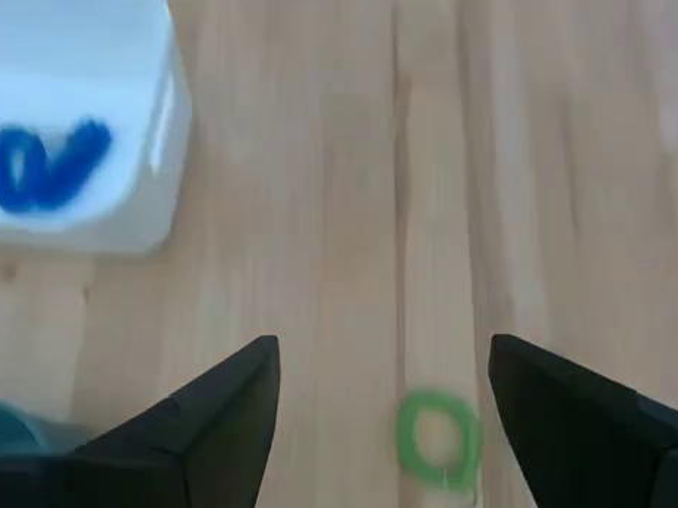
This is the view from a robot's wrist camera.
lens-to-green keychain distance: 0.25 m
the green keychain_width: 0.04 m
